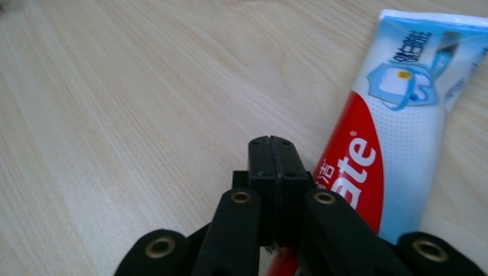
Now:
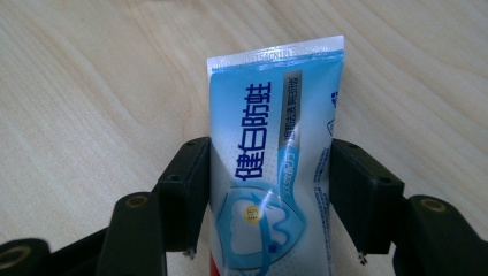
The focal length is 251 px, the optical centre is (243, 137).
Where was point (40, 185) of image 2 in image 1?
[177, 107]
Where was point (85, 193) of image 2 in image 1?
[210, 111]
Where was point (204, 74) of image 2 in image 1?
[292, 36]
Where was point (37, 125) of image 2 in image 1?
[175, 72]
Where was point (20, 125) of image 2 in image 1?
[163, 73]
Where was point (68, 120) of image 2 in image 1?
[196, 68]
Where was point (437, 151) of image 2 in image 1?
out of view
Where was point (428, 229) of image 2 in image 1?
on the gripper
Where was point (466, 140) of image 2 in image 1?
out of view
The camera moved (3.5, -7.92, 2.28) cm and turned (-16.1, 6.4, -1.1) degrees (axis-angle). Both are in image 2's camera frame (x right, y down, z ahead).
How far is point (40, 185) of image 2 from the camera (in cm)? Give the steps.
Match in image 1: (177, 107)
Lens distortion: small
Without the rotation = (177, 107) rotated by (16.1, -6.4, 1.1) degrees = (140, 26)
Shift in y = 26 - 185 = -159 px
Pixels from centre = 26 - 137 = -111 px
Depth = (focal length * move down - pixels from centre * move ahead) / shift = (251 * (-7.92) - (-111) * 2.28) / (-159) = (-1987.92 - (-253.08)) / (-159) = -1734.84 / (-159) = 10.9 cm
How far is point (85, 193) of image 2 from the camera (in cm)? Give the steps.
Match in image 1: (210, 111)
Lens distortion: small
Without the rotation = (210, 111) rotated by (16.1, -6.4, 1.1) degrees = (178, 33)
Shift in y = 33 - 193 = -160 px
Pixels from centre = 33 - 137 = -104 px
Depth = (focal length * move down - pixels from centre * move ahead) / shift = (251 * (-7.92) - (-104) * 2.28) / (-160) = (-1987.92 - (-237.12)) / (-160) = -1750.8 / (-160) = 10.9 cm
